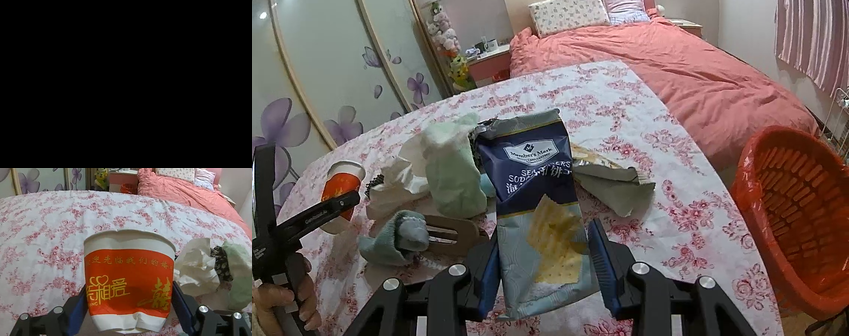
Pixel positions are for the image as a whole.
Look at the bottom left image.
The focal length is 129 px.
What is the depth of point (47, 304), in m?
0.13
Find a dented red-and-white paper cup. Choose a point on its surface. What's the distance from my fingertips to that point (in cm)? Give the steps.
Where the fingertips would meet: at (131, 286), depth ≈ 13.1 cm
Dented red-and-white paper cup: at (129, 281), depth ≈ 9.6 cm
Forward = object depth − fingertip depth = 9.6 − 13.1 = -3.5 cm
Right of the fingertips ≈ -0.1 cm
Down from the fingertips ≈ -1.3 cm
Distance = √(forward² + right² + down²) = √((-3.5)² + (-0.1)² + (-1.3)²) = 3.7 cm
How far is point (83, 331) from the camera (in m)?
0.12
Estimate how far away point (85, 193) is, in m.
0.35
